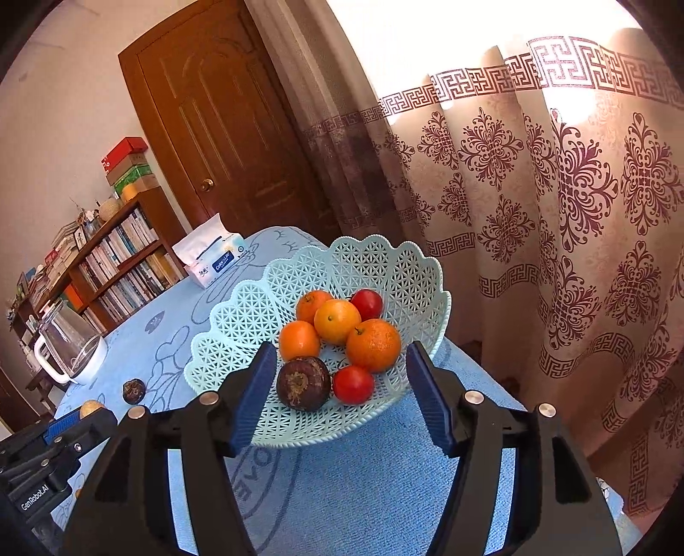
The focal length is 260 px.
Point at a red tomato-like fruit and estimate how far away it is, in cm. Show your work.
Location: (352, 383)
Edges: (332, 384), (374, 384)
Apparent size = 374 - 332 = 42 px
Actual size ≈ 2.8 cm
Depth = focal length × actual size / apparent size = 260 × 2.8 / 42 = 17.3 cm
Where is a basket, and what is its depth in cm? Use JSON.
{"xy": [407, 279], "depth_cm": 22.3}
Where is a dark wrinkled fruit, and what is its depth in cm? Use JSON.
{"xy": [302, 385], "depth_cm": 17.2}
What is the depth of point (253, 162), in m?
1.238
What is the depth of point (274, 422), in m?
0.163
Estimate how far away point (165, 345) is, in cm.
34.7
